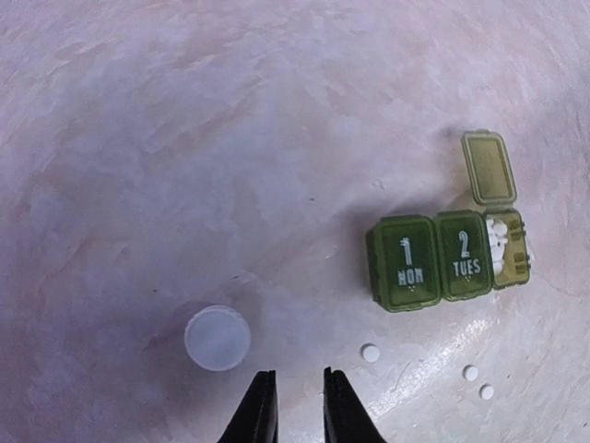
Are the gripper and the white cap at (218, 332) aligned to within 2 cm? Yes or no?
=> No
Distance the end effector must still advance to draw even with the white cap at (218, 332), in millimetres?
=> Approximately 37 mm
